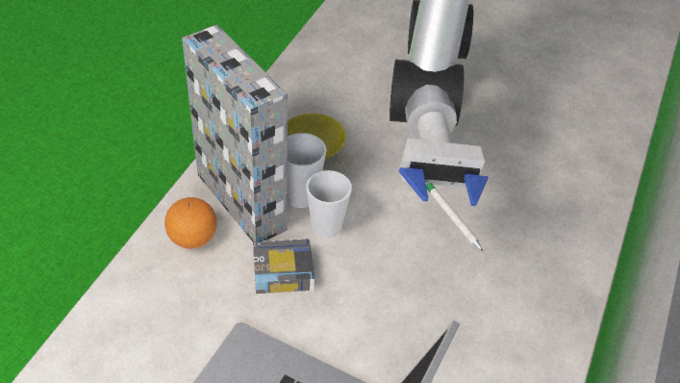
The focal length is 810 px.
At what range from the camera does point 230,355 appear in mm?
1066

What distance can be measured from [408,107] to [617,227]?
1.326 ft

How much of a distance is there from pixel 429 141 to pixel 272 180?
23.1cm

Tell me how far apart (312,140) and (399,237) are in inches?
7.87

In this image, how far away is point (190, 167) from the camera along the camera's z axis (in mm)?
1315

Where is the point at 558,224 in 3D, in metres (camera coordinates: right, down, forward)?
(0.340, 0.052, 1.271)

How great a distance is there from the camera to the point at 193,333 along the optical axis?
110.0 centimetres

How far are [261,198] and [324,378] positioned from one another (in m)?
0.27

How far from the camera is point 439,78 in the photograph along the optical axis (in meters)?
1.14

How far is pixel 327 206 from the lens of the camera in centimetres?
116.1

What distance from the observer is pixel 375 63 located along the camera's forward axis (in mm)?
1527

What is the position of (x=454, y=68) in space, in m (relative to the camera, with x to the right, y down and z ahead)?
(0.162, -0.174, 1.150)

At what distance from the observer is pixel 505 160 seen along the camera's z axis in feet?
4.47

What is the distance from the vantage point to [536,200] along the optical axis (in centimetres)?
130.4

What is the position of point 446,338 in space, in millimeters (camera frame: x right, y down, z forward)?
(113, 155, 859)

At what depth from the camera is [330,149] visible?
135.3 cm

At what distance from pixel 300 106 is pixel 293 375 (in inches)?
21.54
